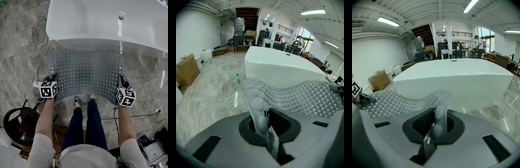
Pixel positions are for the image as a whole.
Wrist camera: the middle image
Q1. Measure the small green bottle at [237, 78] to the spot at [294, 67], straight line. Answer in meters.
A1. 0.744

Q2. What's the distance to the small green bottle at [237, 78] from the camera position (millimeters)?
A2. 747

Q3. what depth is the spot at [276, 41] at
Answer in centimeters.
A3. 241.7

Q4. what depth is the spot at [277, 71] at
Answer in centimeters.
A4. 30.2

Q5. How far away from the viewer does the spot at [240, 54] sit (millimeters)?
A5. 2120

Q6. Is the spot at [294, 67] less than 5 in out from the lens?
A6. No.

